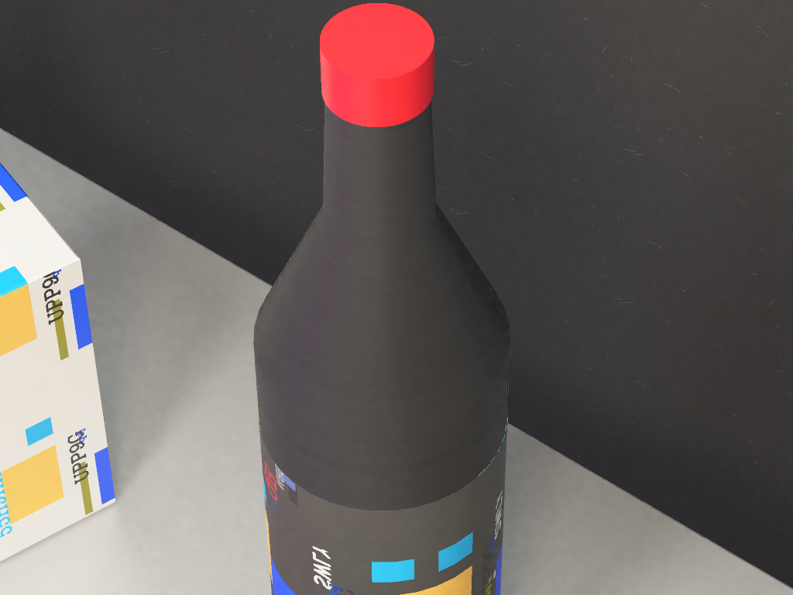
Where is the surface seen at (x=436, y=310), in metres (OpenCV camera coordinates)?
(0.011, 0.004, 0.700)

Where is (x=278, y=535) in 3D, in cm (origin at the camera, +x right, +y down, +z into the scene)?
(-3.7, 7.4, 77.6)

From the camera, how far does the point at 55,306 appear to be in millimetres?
839

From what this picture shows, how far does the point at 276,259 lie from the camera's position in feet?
4.10

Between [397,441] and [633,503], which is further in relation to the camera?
[633,503]

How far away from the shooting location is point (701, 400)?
3.590 feet

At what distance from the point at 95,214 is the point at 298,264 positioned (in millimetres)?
337

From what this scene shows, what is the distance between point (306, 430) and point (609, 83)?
33.2 cm

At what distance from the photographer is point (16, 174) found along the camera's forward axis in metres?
1.05

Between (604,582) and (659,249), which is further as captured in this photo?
(659,249)

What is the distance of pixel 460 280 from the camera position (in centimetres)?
70.6

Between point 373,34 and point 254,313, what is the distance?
35.3 cm

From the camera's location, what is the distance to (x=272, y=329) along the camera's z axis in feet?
2.36

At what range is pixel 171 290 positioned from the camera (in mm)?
1002

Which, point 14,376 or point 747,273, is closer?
point 14,376

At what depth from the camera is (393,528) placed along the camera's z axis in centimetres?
74.2

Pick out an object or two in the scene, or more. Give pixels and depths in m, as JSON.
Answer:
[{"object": "bottle", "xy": [382, 350], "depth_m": 0.699}]

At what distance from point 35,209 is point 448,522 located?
0.641 ft
